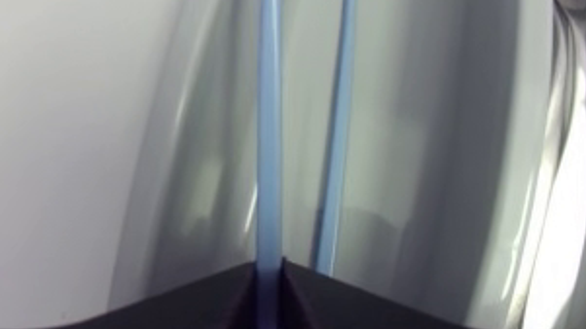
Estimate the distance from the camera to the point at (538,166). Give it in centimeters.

9.1 cm

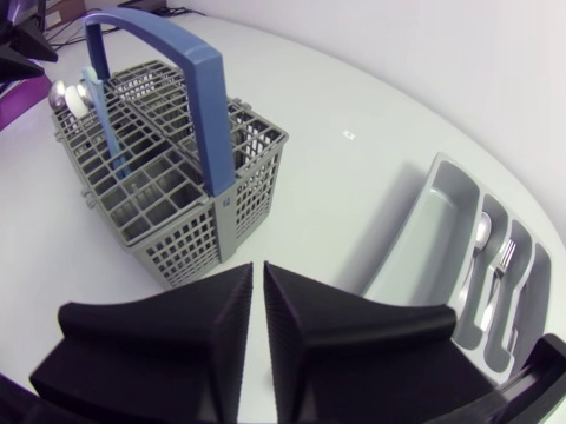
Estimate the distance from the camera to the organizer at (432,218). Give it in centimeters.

33.5 cm

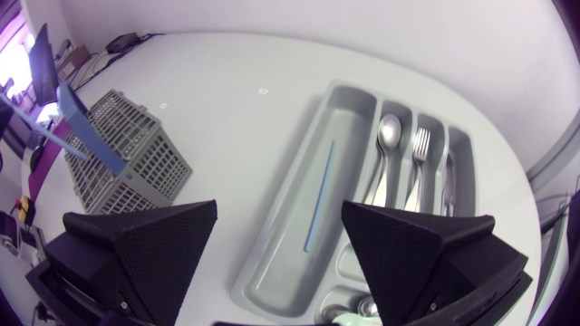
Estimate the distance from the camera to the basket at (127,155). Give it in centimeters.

18.3 cm

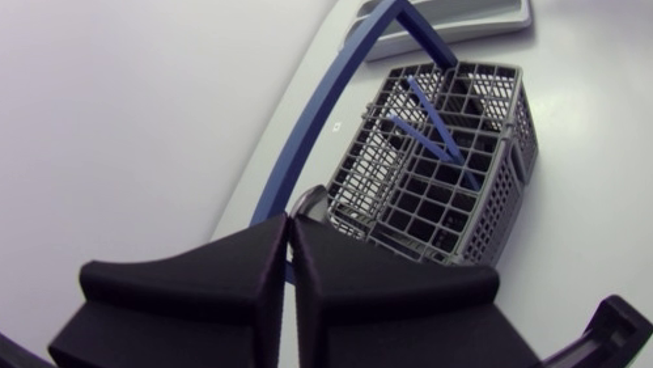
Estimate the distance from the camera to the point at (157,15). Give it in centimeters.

51.3 cm

